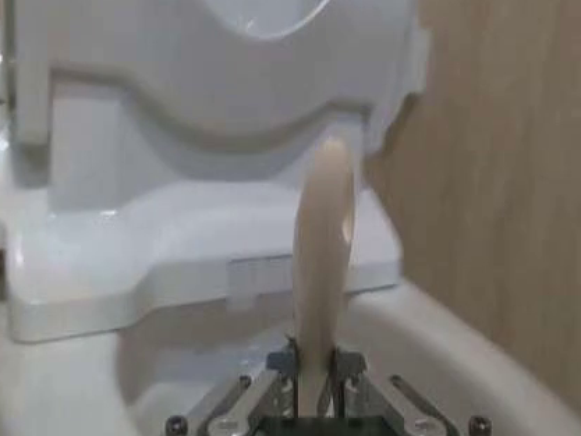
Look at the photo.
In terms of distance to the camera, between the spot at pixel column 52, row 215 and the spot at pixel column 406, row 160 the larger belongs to the spot at pixel column 406, row 160.
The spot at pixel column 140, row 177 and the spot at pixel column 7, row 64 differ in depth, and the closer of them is the spot at pixel column 7, row 64.
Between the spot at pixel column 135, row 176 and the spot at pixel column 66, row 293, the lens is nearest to the spot at pixel column 66, row 293.
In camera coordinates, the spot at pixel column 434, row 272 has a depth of 84.9 centimeters.
